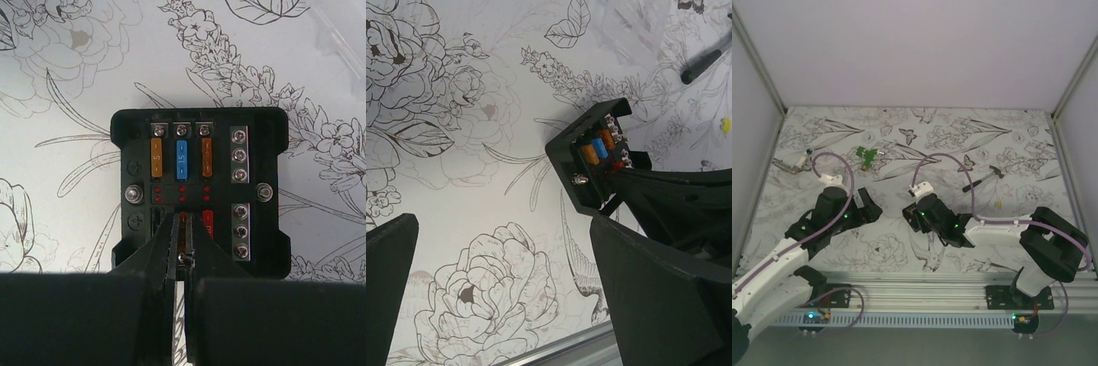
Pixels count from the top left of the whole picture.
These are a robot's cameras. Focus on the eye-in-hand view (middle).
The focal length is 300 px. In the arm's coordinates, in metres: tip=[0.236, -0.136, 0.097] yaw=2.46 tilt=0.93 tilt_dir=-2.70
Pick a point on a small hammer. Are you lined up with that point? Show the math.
Small hammer: at (704, 63)
Where the gripper would land if it went straight down: (437, 200)
Offset right in the image ≈ 0.350 m
Offset up in the image ≈ 0.159 m
Image right, in the arm's axes = (cos(yaw), sin(yaw)) = (cos(2.46), sin(2.46)) = (-0.777, 0.630)
Image up, in the arm's axes = (-sin(yaw), cos(yaw)) = (-0.630, -0.777)
Move = offset right × image right + offset up × image up = 0.350 × (-0.777, 0.630) + 0.159 × (-0.630, -0.777) = (-0.372, 0.097) m
Target = tip + move = (0.236, -0.136) + (-0.372, 0.097) = (-0.136, -0.039) m
Distance to move = √((-0.372)² + 0.097²) = 0.384 m
Lined up (within 0.02 m)? 0.384 ≥ 0.02, so no
